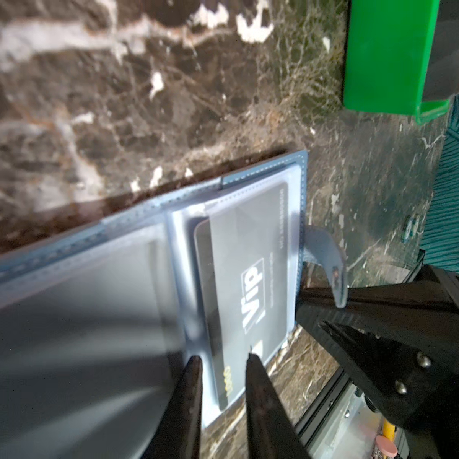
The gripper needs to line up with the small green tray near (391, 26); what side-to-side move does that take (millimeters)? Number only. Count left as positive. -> -82
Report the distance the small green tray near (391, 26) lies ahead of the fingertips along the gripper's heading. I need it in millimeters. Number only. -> 84
